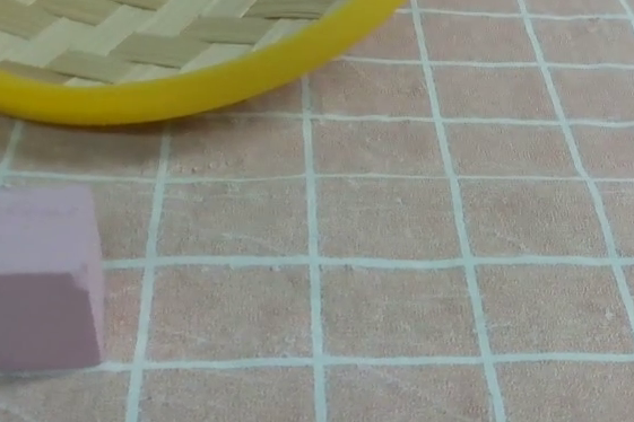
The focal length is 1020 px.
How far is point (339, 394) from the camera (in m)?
0.28
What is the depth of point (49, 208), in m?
0.27
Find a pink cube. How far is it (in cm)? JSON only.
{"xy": [25, 243], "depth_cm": 25.7}
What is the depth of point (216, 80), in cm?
33.3
